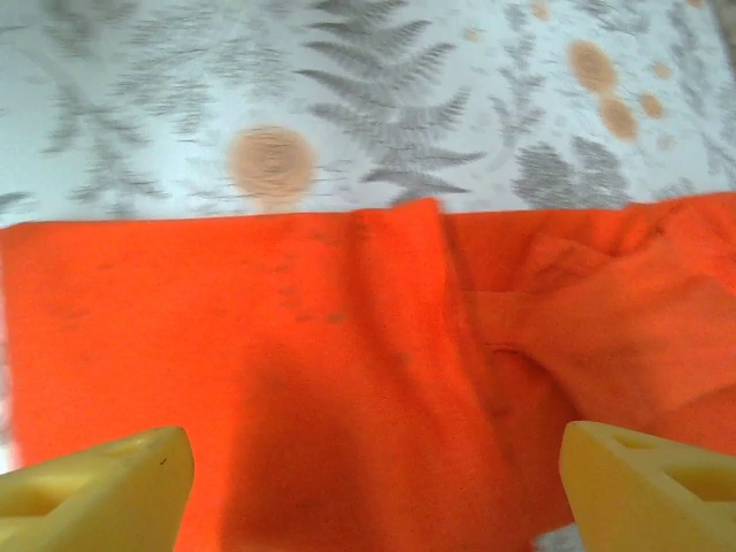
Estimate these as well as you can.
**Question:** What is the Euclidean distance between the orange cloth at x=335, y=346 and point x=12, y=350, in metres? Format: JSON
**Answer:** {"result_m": 0.112}

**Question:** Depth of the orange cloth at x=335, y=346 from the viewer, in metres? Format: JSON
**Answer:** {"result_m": 0.179}

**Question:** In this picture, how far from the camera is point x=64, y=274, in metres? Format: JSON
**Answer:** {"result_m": 0.160}

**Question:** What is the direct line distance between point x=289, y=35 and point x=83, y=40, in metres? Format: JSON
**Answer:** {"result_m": 0.096}

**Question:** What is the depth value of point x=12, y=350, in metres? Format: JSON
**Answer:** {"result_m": 0.151}

